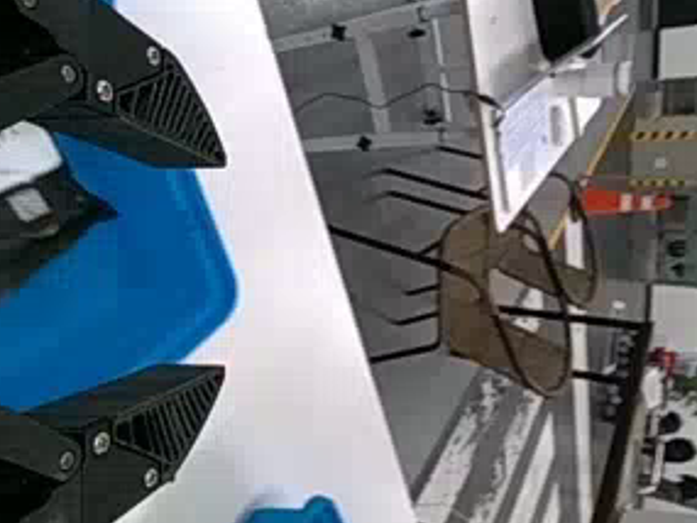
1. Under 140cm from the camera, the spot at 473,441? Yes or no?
No
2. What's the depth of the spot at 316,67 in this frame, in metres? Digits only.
1.704
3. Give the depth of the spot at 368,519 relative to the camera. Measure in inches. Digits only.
27.2
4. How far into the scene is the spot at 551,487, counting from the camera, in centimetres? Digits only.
484.0
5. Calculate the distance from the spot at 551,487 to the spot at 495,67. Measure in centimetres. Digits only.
483.3
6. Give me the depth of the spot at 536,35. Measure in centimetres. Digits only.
129.4
